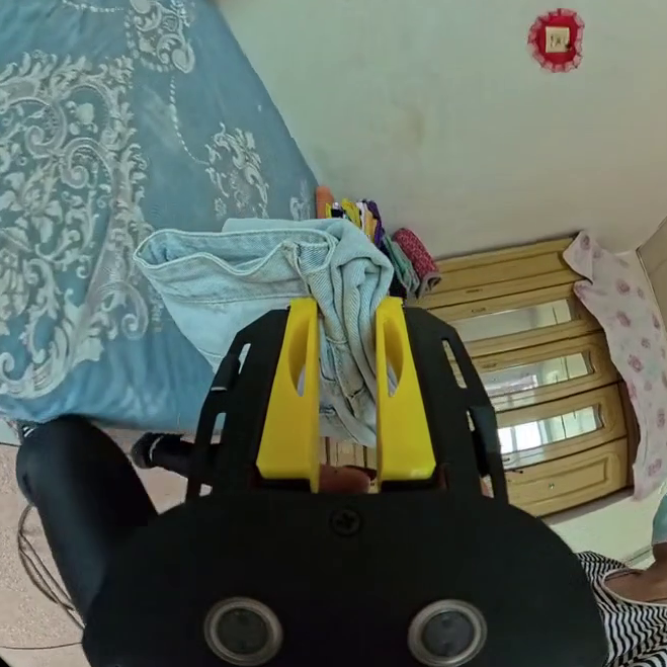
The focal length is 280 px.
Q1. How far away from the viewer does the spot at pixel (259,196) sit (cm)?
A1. Roughly 85.8 cm

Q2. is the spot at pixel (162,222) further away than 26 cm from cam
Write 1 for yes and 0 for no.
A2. 1

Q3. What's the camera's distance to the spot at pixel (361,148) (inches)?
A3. Roughly 48.4 in

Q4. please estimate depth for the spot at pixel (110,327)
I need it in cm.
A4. Roughly 34.1 cm

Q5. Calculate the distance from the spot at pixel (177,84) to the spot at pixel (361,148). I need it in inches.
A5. Roughly 38.7 in

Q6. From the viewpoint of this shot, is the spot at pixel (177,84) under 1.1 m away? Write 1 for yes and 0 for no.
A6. 1

